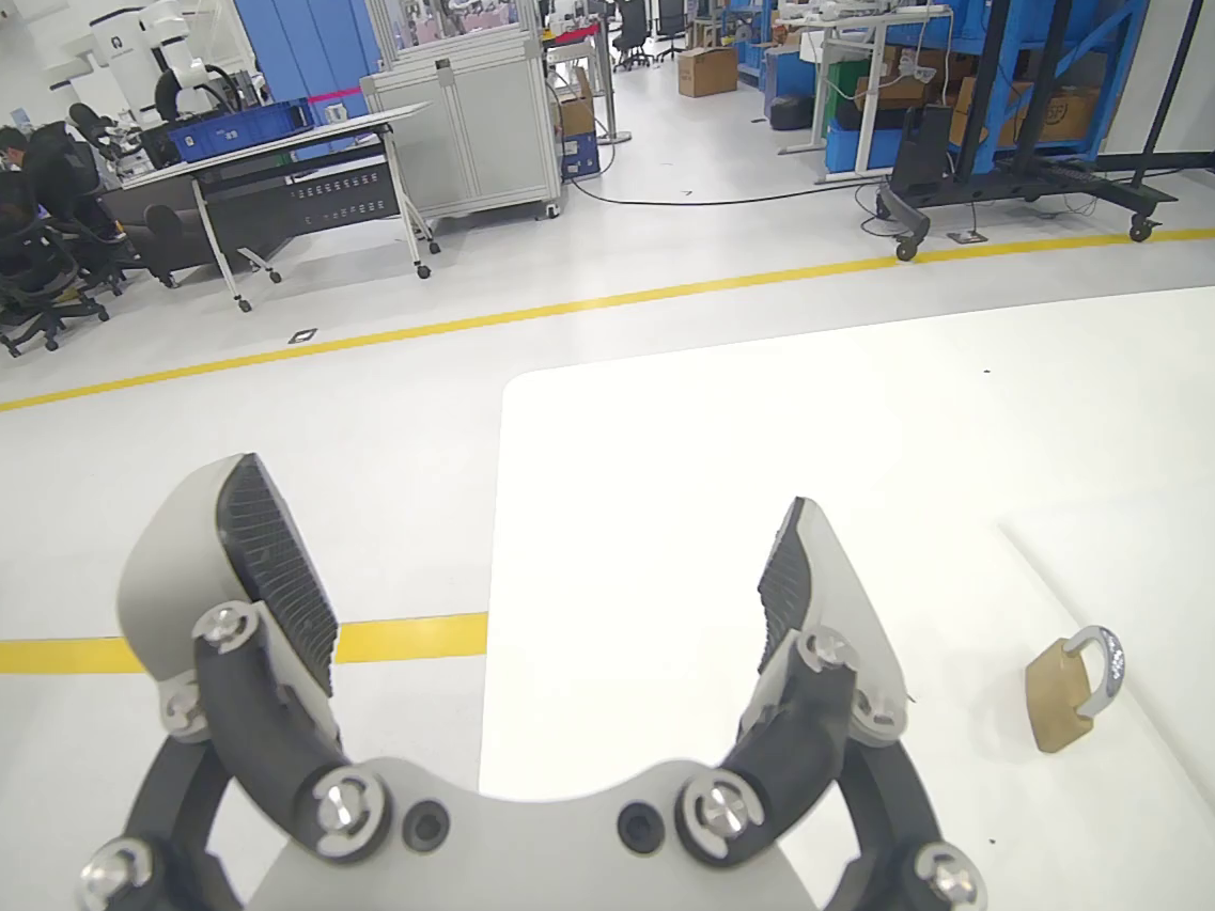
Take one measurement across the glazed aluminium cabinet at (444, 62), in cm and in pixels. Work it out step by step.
Physical size ≈ 81.8 cm
Endpoints: (379, 70), (542, 51)
Apparent size = √((542 − 379)² + (70 − 51)²) = 164 px
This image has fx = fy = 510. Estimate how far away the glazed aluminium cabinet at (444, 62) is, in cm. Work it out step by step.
Distance from the camera = focal length × physical size / apparent size = 510 × 81.8 / 164 = 254.4 cm
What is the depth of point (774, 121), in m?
3.633
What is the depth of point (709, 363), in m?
0.477
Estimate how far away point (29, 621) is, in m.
1.319
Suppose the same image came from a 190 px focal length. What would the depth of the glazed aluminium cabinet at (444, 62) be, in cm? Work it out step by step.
Distance from the camera = focal length × physical size / apparent size = 190 × 81.8 / 164 = 94.8 cm
